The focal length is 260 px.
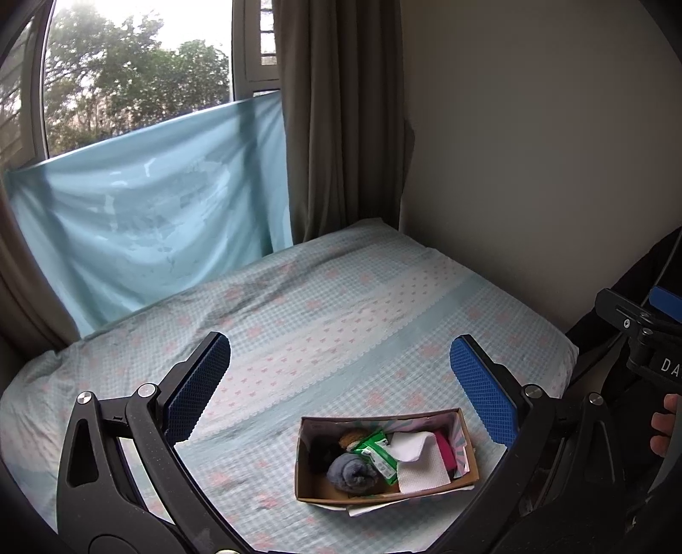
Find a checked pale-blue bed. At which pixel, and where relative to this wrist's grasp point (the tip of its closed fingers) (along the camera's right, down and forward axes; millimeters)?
(324,307), offset (-50, 106, 664)

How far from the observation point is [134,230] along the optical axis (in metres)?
0.787

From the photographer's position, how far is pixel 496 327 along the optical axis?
68.8 centimetres

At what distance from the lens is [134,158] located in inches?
26.84

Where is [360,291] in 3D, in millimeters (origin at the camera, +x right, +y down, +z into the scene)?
(62, 97, 845)

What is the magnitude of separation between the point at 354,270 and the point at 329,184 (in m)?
0.368

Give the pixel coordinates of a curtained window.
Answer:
(137, 85)

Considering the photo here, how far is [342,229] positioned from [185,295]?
734 millimetres

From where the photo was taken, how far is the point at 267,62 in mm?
814

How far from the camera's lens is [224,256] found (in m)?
1.098

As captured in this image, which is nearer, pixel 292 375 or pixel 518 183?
pixel 292 375

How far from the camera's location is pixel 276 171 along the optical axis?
3.505 feet

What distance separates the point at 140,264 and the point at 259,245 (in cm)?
56.4

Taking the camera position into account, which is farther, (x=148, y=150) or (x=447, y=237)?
(x=447, y=237)

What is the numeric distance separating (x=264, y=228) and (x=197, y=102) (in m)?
0.649

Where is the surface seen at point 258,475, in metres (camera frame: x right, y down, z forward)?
(-0.168, 0.437, 0.382)

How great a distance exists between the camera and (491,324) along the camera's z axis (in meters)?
0.700

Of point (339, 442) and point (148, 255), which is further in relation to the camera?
point (148, 255)

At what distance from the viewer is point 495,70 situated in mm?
612
